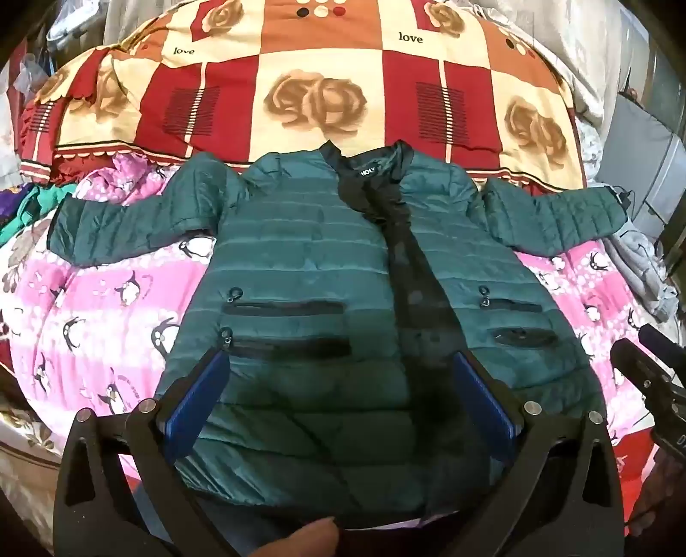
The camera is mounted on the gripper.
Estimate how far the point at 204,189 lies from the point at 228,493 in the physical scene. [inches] approximately 14.2 inches
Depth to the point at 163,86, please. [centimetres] approximately 37.4 centimetres
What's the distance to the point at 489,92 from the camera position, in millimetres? approximately 428 millimetres
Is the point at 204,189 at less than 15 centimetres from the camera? no
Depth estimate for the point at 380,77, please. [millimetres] approximately 429 millimetres
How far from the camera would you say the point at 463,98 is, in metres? approximately 0.441 metres
